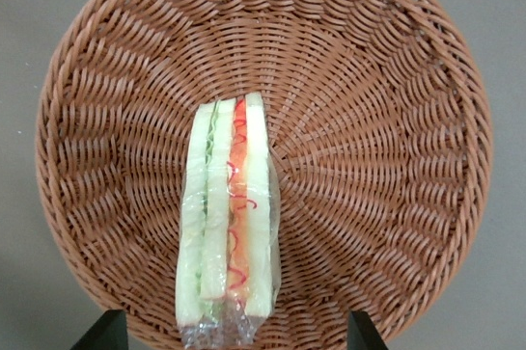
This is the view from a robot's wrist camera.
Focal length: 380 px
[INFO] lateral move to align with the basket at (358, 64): 0.08 metres to the right
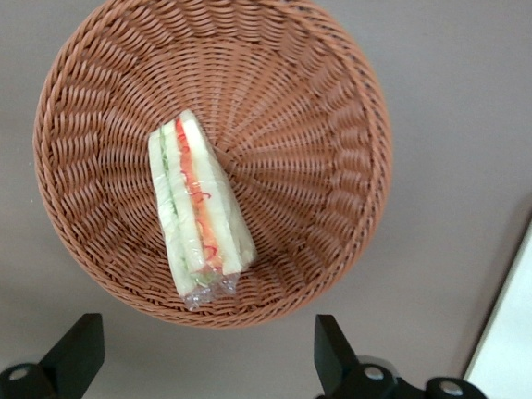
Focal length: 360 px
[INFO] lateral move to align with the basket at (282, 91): 0.05 metres to the right
